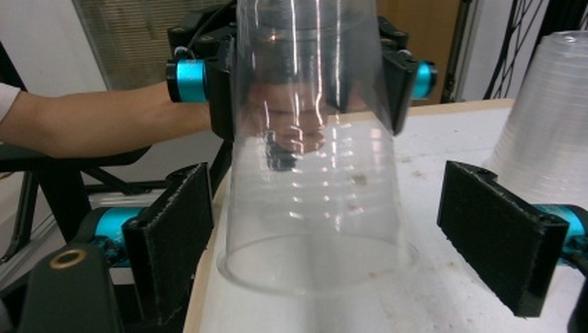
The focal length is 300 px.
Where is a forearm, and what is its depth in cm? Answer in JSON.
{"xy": [94, 124], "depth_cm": 35.3}
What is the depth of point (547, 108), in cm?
17.4
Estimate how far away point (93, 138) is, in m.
0.360
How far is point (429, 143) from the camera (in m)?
0.441
